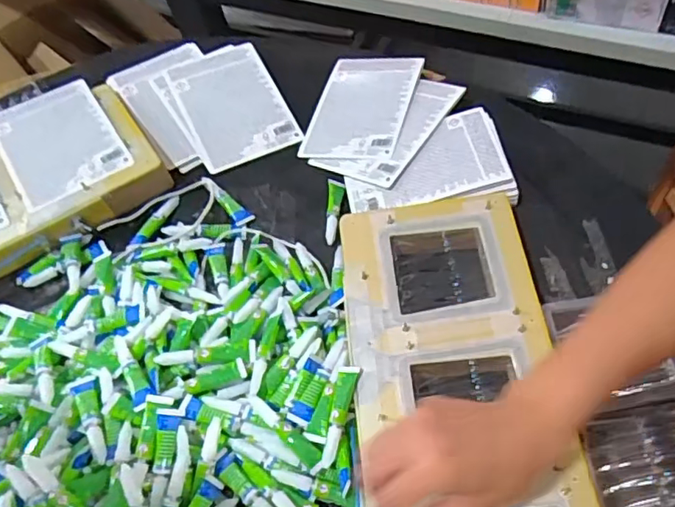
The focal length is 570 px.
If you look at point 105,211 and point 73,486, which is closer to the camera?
point 73,486

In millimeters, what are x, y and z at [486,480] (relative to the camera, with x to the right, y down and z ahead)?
(90, 136, 326)

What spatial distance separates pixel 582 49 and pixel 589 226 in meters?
0.30

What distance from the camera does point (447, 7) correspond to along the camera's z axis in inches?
30.69

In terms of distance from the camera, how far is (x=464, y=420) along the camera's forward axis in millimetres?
347

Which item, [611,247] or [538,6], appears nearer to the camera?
[611,247]

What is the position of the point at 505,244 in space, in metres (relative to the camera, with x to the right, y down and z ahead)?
(0.160, -0.009, 0.527)

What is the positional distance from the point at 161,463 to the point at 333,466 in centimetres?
13.2

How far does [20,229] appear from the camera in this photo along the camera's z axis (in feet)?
2.04

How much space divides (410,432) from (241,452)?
17.4 cm

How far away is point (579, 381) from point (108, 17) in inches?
62.81

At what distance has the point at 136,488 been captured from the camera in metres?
0.44

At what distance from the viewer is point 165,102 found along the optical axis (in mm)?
732

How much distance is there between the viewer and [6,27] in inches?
60.25

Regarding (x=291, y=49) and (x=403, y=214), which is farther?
(x=291, y=49)

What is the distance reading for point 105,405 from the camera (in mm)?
478

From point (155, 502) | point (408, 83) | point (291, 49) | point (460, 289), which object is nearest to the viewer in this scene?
point (155, 502)

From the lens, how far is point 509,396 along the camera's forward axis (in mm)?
369

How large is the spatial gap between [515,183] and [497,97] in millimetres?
907

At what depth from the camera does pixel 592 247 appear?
1.816 ft

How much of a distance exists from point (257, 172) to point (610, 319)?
0.44 metres

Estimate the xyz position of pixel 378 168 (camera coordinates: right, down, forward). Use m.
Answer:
(0.047, -0.091, 0.624)

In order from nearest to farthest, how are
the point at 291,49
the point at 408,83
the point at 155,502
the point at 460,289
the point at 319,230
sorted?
1. the point at 155,502
2. the point at 460,289
3. the point at 319,230
4. the point at 408,83
5. the point at 291,49
